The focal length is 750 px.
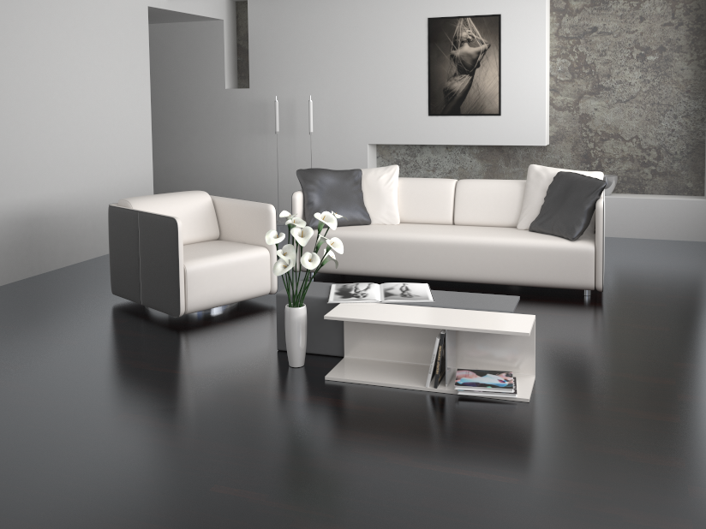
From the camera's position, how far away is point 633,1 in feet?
22.8

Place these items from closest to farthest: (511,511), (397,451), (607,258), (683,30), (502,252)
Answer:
(511,511), (397,451), (502,252), (607,258), (683,30)

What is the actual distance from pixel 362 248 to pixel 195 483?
2.91m

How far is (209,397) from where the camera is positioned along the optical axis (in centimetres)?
359

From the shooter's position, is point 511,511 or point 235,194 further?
point 235,194

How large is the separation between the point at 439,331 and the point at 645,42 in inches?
183

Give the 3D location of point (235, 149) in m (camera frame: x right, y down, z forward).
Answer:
(-1.34, -1.31, 8.51)

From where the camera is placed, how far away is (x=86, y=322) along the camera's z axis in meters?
4.78

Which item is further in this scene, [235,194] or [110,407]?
[235,194]

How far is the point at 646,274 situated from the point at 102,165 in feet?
15.1

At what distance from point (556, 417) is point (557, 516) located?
2.56 feet

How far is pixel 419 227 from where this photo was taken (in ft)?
18.8

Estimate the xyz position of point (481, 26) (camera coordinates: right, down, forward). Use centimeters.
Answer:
(128, -236, 723)

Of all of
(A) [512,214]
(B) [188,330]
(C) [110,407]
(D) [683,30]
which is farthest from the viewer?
(D) [683,30]

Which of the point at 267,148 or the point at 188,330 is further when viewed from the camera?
the point at 267,148

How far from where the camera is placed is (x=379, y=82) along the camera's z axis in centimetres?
773

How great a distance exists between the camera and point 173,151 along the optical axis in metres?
8.81

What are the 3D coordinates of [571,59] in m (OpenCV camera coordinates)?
(2.18, -2.02, 7.27)

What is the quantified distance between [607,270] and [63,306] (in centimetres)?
398

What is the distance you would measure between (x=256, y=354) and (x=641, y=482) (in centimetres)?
206

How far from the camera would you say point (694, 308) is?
486 cm

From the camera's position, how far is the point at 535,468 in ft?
9.49

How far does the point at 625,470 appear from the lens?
2.87m
